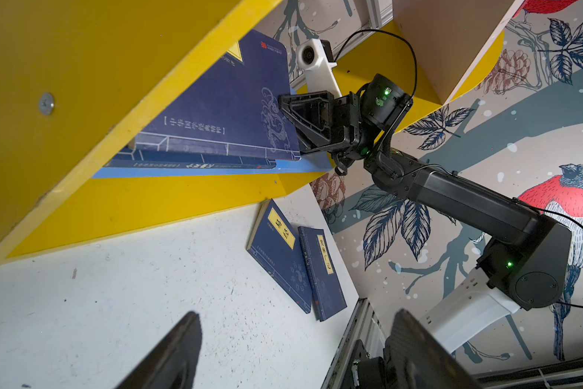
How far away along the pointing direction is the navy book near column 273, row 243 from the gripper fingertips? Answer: Around 31.8 cm forward.
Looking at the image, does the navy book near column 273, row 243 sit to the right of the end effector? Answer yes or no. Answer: No
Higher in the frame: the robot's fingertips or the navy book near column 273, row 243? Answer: In the frame, the navy book near column 273, row 243 appears higher than the robot's fingertips.
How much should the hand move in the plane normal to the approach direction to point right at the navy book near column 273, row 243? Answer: It's 3.8 cm left and 23.3 cm down.
